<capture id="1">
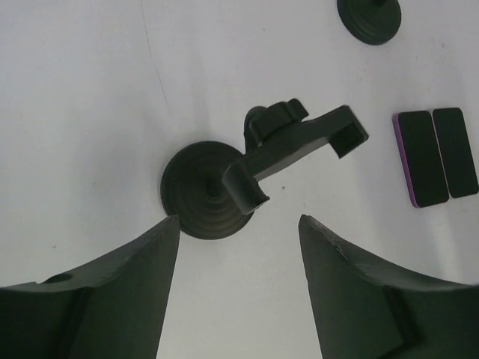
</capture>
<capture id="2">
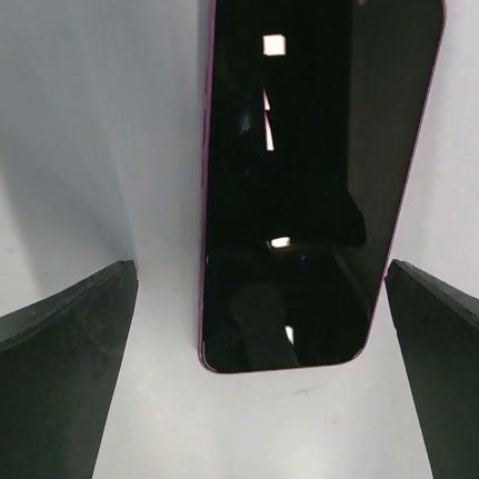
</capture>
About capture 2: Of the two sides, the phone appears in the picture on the right.
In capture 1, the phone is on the right.
